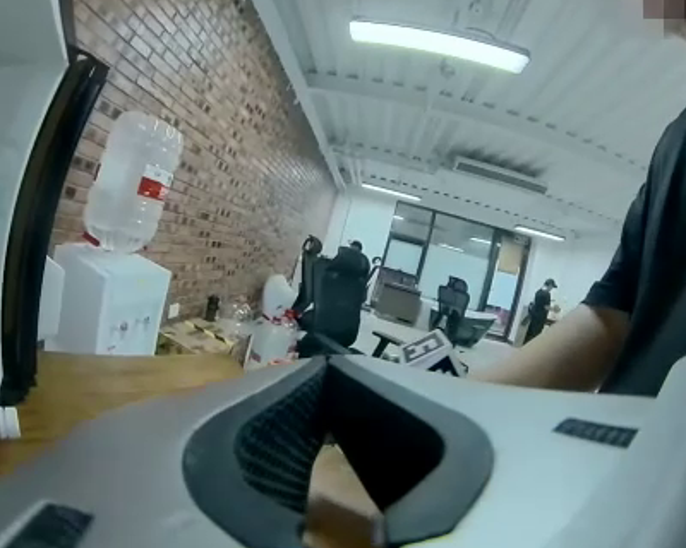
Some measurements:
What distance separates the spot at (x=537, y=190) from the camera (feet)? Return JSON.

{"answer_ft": 9.9}

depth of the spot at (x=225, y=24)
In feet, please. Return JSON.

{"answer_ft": 3.2}

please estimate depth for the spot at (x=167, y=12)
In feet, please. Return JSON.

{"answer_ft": 2.1}

